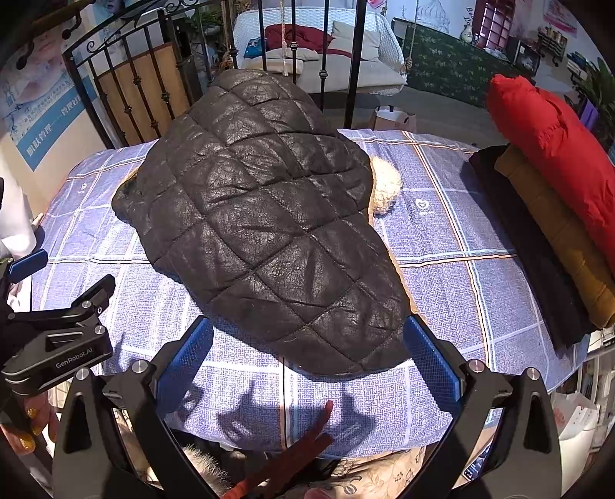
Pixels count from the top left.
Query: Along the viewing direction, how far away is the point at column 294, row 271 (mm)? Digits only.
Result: 265
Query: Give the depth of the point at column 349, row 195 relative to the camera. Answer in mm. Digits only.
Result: 404
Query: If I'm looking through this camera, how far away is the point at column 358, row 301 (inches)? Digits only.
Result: 10.8
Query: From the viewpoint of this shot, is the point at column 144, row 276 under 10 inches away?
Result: No
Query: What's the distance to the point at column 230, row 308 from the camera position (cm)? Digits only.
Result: 26.3
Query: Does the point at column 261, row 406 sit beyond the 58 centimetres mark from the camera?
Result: No
